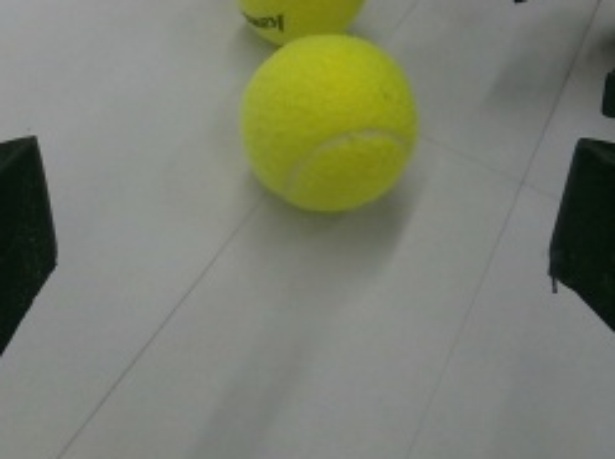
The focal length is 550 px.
required jaw opening for the tennis ball near (330, 106) (cm) ... 6.1
distance from camera to the tennis ball near (330, 106) (cm) ... 17.7
